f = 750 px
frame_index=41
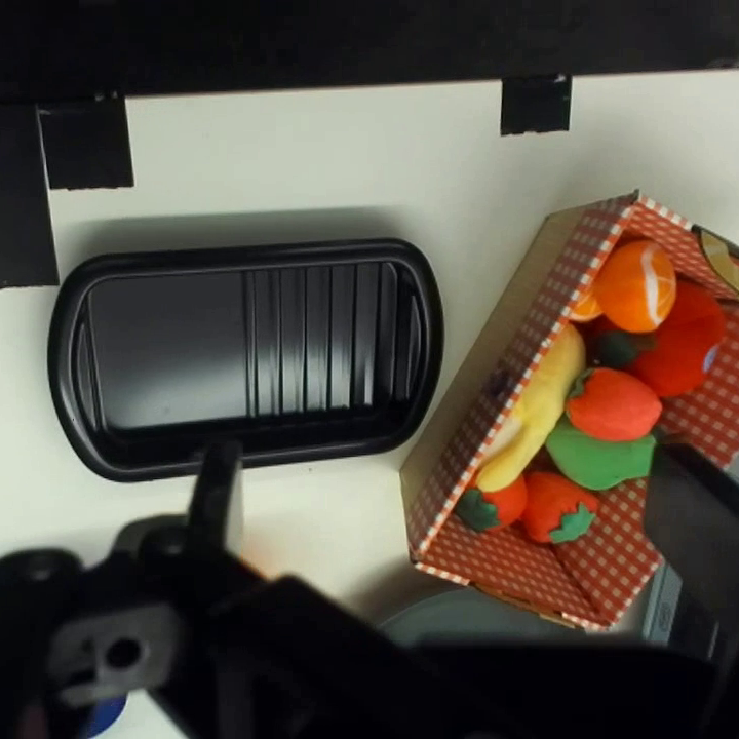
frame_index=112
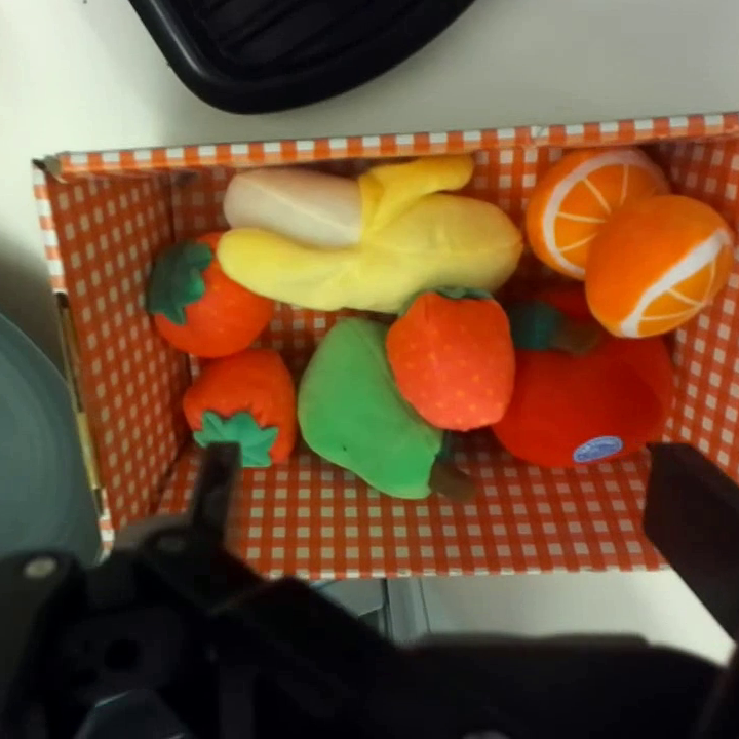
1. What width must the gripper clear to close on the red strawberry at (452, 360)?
2.0 in.
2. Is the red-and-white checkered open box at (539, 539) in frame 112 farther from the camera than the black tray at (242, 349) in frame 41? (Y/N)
N.
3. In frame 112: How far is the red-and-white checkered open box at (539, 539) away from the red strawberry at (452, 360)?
3.7 in.
